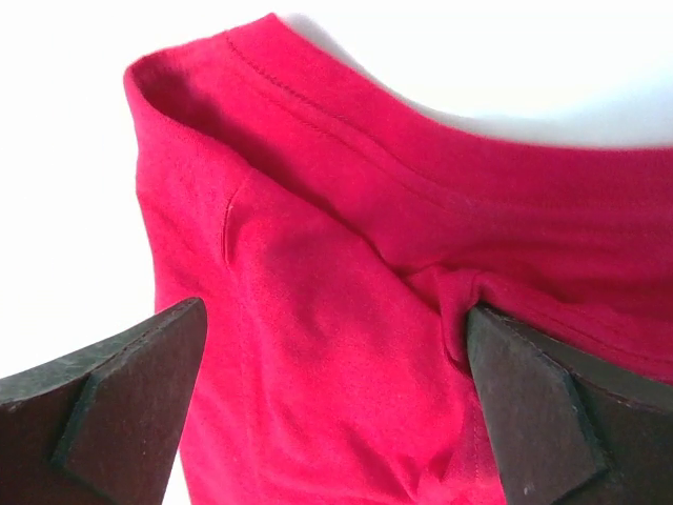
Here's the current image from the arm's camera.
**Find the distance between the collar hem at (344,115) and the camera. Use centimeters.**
The collar hem at (344,115) is at a depth of 13.2 centimetres.

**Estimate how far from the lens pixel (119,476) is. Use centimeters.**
The distance between the camera and pixel (119,476) comes out to 9.1 centimetres.

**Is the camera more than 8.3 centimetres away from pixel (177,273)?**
yes

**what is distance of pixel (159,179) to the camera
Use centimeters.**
From the lens, pixel (159,179) is about 16.4 centimetres away.

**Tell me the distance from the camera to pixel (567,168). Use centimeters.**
The depth of pixel (567,168) is 10.9 centimetres.

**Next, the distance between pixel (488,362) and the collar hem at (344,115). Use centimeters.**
Straight-line distance, pixel (488,362) to the collar hem at (344,115): 8.1 centimetres.

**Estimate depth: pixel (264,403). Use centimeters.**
Looking through the camera, pixel (264,403) is about 17.1 centimetres away.

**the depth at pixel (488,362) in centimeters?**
Measured from the camera, pixel (488,362) is 12.6 centimetres away.

